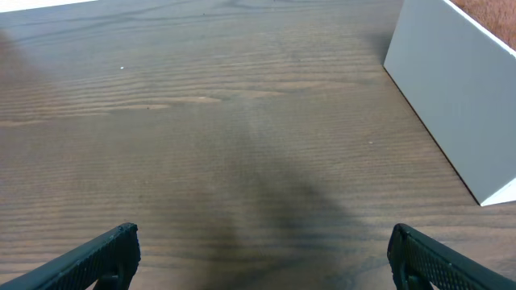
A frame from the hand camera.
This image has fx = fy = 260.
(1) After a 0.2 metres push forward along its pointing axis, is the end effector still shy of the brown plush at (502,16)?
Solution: No.
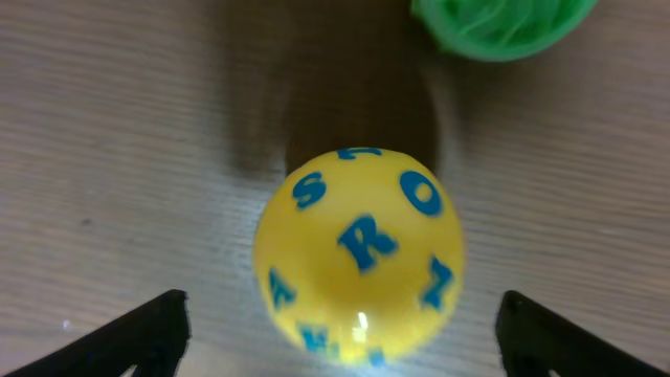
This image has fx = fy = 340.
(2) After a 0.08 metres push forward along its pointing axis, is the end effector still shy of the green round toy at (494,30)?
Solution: No.
